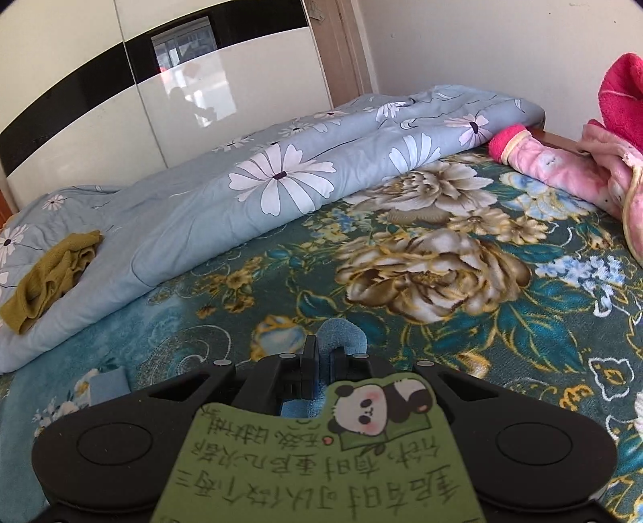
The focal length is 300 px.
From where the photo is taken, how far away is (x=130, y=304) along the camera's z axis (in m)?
0.45

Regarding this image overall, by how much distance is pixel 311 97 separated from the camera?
5.126ft

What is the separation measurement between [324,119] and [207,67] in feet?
2.72

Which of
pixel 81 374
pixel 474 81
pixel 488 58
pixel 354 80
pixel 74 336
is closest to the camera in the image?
pixel 81 374

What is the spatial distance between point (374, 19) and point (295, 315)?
3189 millimetres

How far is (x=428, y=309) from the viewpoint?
290 mm

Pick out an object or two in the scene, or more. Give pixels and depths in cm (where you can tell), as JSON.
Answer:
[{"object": "olive garment", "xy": [51, 274]}, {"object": "rolled pale blue daisy quilt", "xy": [225, 200], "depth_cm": 50.1}, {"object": "white wardrobe", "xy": [201, 88], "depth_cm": 129.3}]

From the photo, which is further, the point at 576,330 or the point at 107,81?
the point at 107,81

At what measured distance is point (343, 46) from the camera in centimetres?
261.5

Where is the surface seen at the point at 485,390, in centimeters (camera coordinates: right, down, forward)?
(4.1, 3.2, 6.5)

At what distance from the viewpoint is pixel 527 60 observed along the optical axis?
1137 millimetres

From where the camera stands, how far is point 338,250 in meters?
0.41

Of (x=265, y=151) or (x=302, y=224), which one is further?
(x=265, y=151)

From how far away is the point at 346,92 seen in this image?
288.4 cm

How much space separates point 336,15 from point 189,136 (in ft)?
7.88

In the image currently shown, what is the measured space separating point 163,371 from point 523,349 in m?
0.39

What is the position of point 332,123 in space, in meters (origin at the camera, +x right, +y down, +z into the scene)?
(0.013, -0.331, 0.629)

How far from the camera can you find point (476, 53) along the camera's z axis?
146.5 cm
